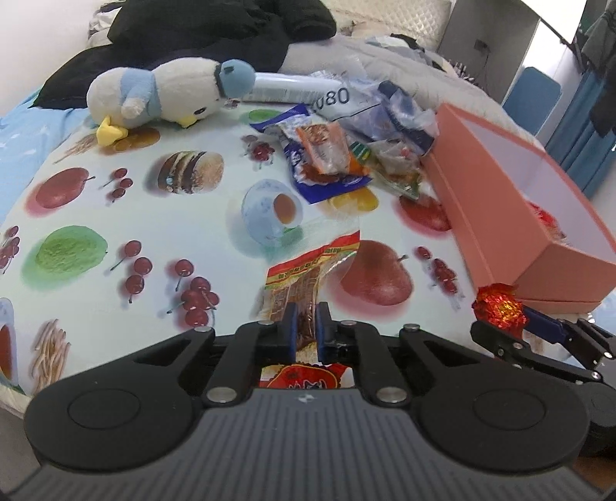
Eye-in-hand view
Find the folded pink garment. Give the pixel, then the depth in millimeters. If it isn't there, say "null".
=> null
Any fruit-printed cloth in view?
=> yep
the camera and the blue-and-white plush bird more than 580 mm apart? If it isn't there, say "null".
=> nope
